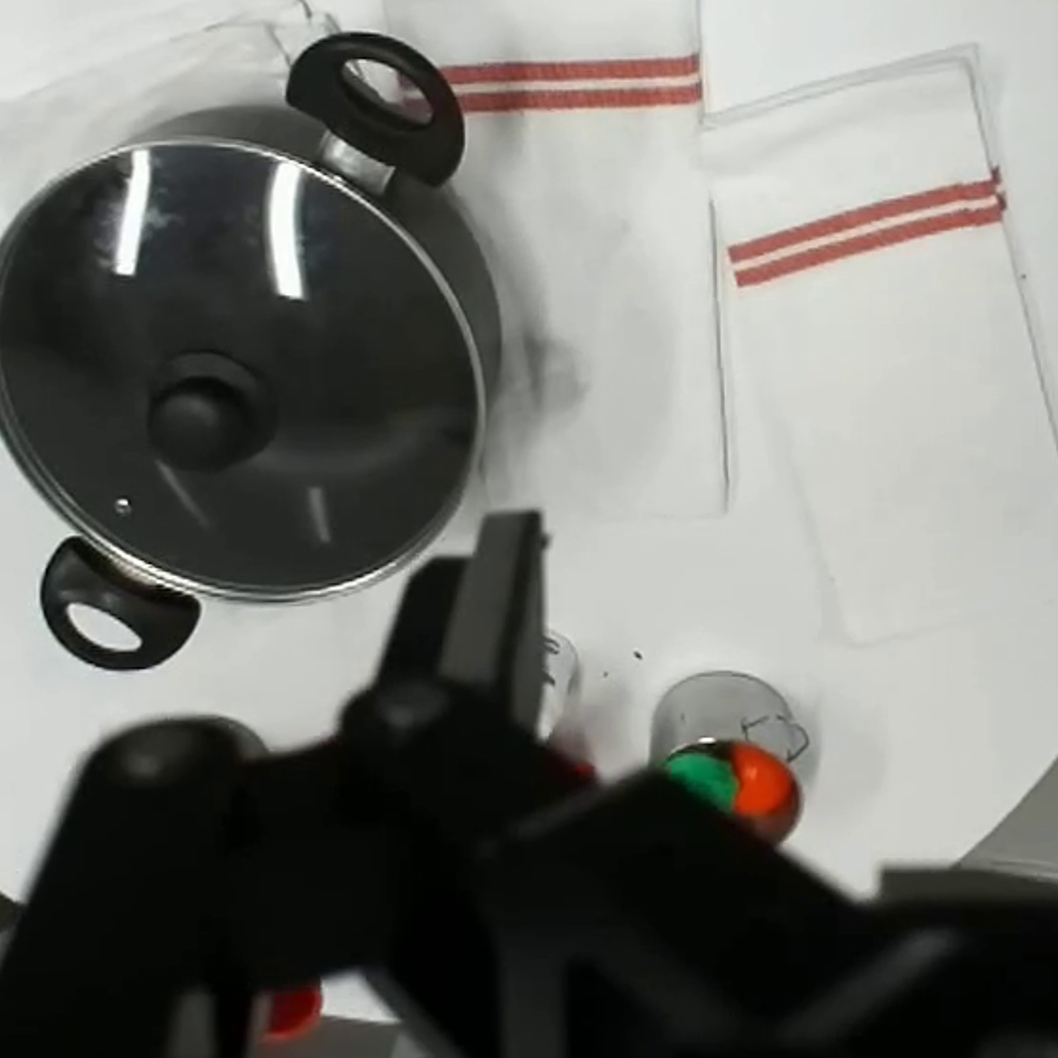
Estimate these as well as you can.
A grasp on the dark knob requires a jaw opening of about 2.1 in.
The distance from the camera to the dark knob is 24.6 in.
